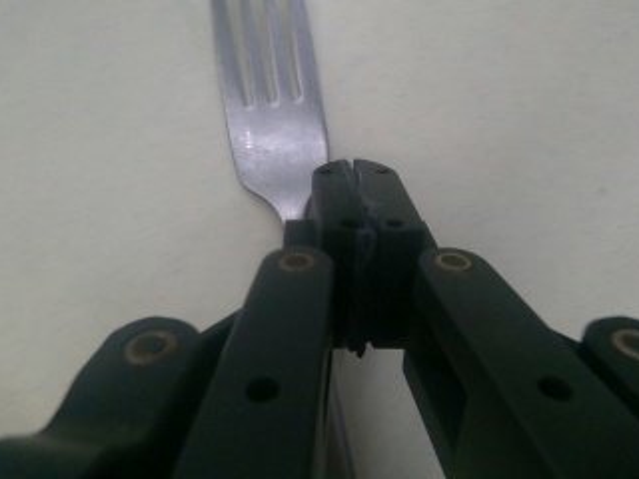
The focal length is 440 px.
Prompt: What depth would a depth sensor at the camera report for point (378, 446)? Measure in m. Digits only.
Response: 0.112

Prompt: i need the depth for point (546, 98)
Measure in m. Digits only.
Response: 0.113

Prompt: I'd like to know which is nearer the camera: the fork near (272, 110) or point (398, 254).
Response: point (398, 254)

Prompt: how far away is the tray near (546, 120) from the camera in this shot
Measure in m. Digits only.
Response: 0.113

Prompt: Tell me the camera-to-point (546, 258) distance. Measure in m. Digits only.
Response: 0.114

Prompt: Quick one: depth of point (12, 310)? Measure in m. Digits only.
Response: 0.101

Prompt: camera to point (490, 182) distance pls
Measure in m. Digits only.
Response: 0.112

